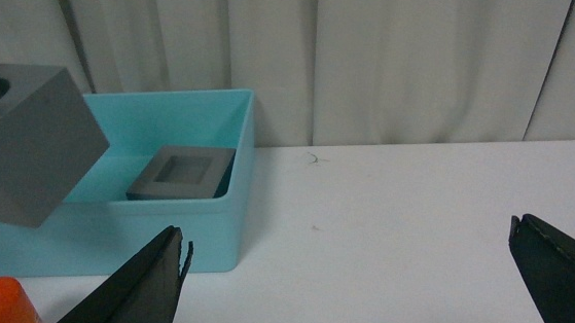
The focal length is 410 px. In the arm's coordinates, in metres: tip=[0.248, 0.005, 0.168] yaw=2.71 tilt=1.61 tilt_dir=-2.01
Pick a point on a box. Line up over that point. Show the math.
Box: at (97, 229)
Where the gripper would land: below the picture
Offset right in the picture ≈ -0.200 m
Offset up in the picture ≈ 0.217 m
Picture right, in the arm's axes = (cos(yaw), sin(yaw)) = (cos(2.71), sin(2.71)) = (-0.908, 0.418)
Picture up, in the arm's axes = (-sin(yaw), cos(yaw)) = (-0.418, -0.908)
Move = offset right × picture right + offset up × picture up = -0.200 × (-0.908, 0.418) + 0.217 × (-0.418, -0.908) = (0.091, -0.281) m
New position = tip + move = (0.248, 0.005) + (0.091, -0.281) = (0.339, -0.276) m
Length of the move = √(0.091² + (-0.281)²) = 0.295 m
Lined up already (within 0.02 m)? 0.295 ≥ 0.02, so no
